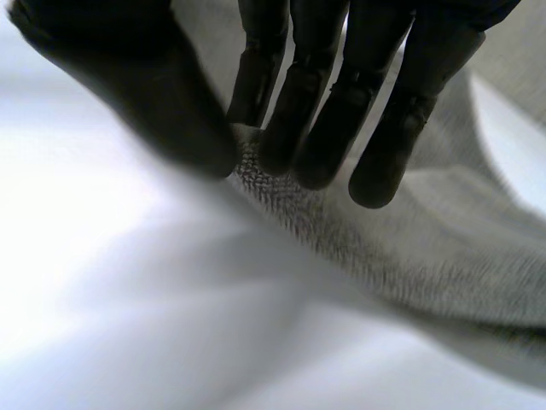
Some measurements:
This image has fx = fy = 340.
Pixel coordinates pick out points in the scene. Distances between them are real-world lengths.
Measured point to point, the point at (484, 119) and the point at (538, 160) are 4 inches apart.
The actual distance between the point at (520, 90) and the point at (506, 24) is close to 5 inches.
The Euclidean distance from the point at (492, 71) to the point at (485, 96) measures 4 inches.
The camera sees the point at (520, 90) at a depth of 24 inches.
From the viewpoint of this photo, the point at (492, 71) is 25 inches away.
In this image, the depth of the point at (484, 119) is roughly 19 inches.
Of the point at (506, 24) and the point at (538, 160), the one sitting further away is the point at (506, 24).
